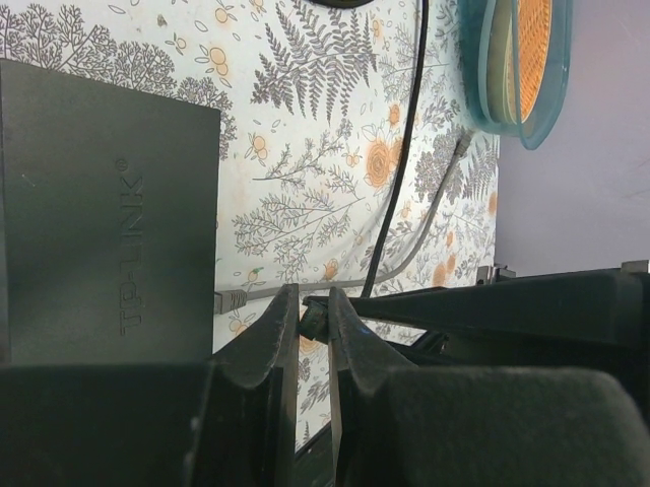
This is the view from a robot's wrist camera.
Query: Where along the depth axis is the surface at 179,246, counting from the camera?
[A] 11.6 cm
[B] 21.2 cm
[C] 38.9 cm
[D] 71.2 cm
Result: B
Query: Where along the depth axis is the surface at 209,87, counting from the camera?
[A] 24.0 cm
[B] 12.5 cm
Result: A
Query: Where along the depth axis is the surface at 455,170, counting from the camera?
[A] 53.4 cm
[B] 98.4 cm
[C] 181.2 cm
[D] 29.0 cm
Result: A
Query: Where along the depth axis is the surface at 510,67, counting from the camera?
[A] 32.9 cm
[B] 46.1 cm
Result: B
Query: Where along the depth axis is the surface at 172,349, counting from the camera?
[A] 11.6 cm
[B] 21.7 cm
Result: B
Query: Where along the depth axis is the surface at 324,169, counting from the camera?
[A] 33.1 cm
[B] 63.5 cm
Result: A
